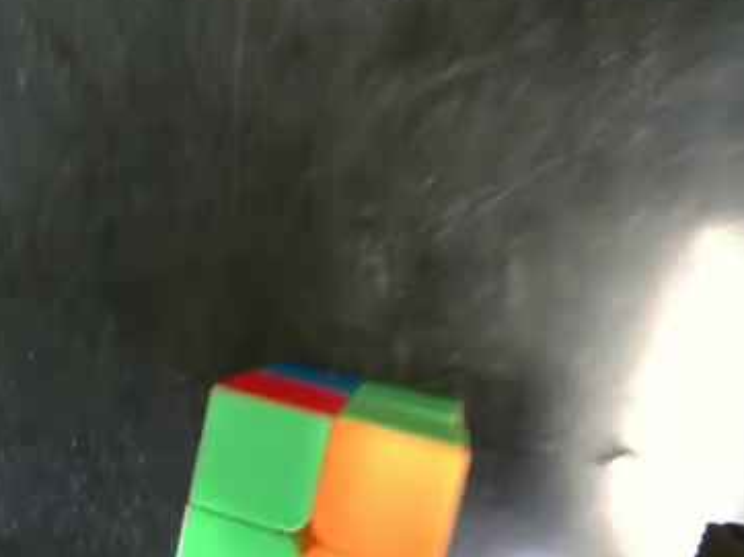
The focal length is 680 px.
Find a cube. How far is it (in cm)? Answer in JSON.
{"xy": [336, 451], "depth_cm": 12.7}
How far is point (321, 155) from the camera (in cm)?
16.9
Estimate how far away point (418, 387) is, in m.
0.167
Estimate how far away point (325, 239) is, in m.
0.170
